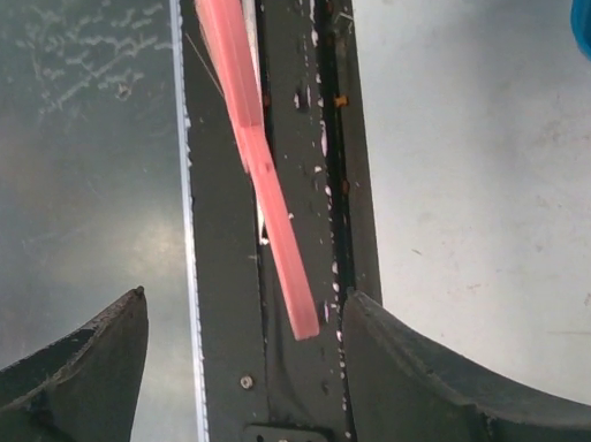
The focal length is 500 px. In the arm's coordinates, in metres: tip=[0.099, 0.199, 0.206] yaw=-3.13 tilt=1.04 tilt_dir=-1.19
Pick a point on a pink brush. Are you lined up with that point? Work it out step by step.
Pink brush: at (248, 123)
Spot straight below the gripper: (407, 282)
Offset right in the image ≈ -0.012 m
Offset up in the image ≈ 0.061 m
Image right, in the arm's axes = (cos(yaw), sin(yaw)) = (cos(-3.13), sin(-3.13)) = (-1.000, -0.012)
Image up, in the arm's axes = (-sin(yaw), cos(yaw)) = (0.012, -1.000)
Move = offset right · image right + offset up · image up = -0.012 · (-1.000, -0.012) + 0.061 · (0.012, -1.000) = (0.013, -0.061) m
Target = tip + move = (0.099, 0.199) + (0.013, -0.061) = (0.112, 0.138) m
Length of the move = √(0.013² + (-0.061)²) = 0.062 m
Lined up (within 0.02 m)? 0.062 ≥ 0.02, so no
